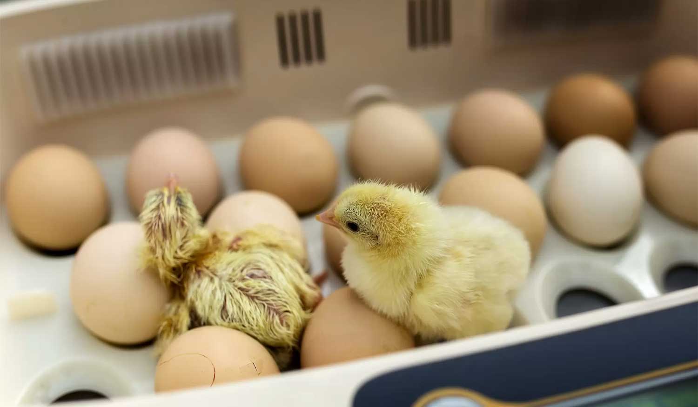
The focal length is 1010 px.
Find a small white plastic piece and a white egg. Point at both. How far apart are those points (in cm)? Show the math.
Small white plastic piece: pixel (30, 304), depth ~ 45.1 cm
White egg: pixel (595, 191), depth ~ 46.6 cm
Offset across the image ~ 26.1 cm
Depth offset = 46.6 - 45.1 = 1.5 cm
Straight-line distance = sqrt(offset across the image**2 + depth offset**2) = sqrt(26.1**2 + 1.5**2) = 26.1 cm
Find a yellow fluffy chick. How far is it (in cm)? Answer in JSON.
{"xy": [430, 260], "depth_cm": 40.6}
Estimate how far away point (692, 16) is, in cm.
52.6
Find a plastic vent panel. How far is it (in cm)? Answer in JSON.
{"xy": [132, 64], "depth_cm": 50.7}
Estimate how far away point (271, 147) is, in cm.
48.3
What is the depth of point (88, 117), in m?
0.516
